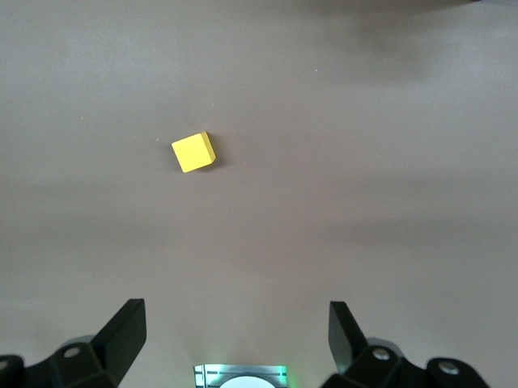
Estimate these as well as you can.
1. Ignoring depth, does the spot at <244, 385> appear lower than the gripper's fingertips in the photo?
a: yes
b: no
a
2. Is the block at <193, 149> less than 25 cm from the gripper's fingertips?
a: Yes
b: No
b
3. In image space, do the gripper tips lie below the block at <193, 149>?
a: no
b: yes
b
